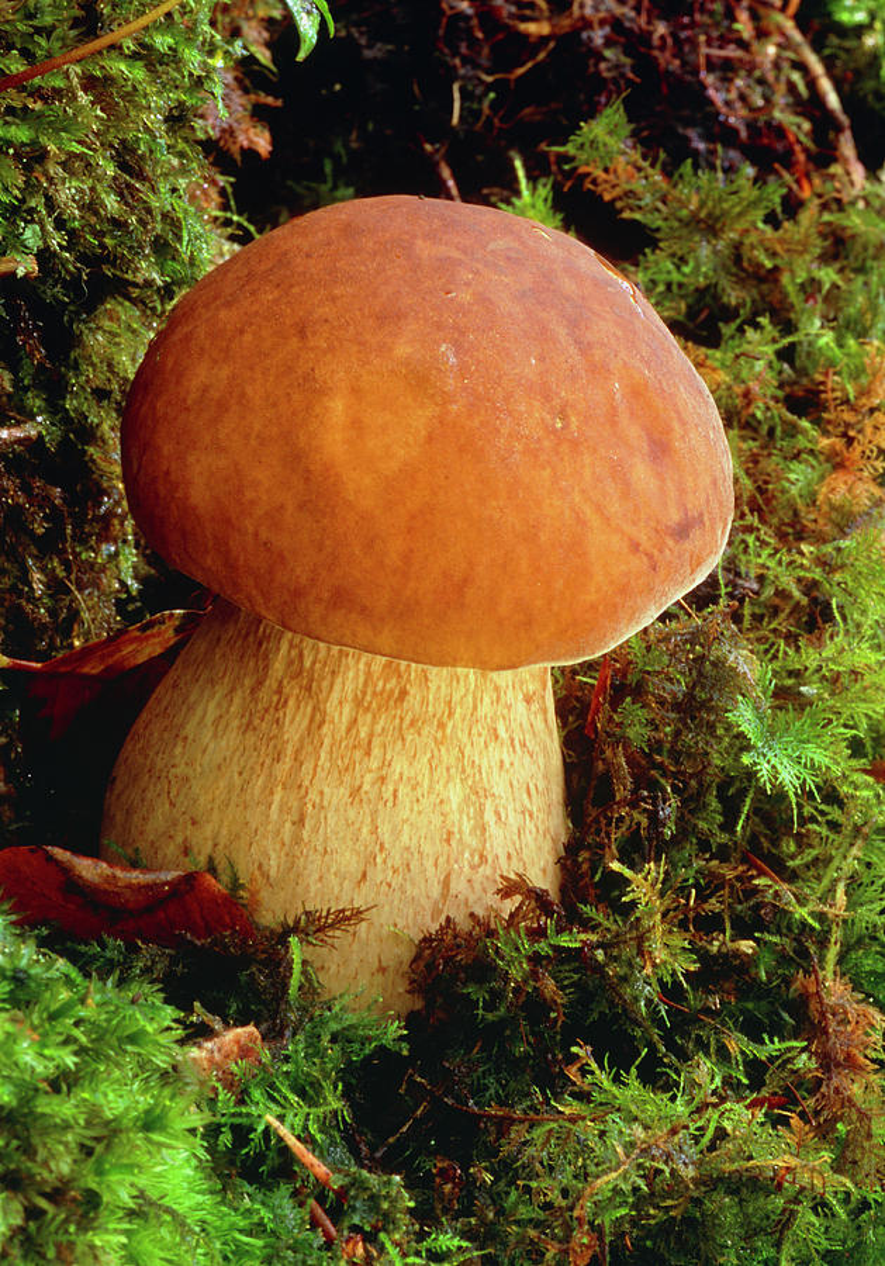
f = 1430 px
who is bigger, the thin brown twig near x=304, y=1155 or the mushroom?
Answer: The mushroom
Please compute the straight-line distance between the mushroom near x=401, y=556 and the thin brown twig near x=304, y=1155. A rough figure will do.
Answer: 9 centimetres
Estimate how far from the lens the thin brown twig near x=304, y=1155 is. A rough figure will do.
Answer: 22 centimetres
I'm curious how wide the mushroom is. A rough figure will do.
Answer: 9 centimetres
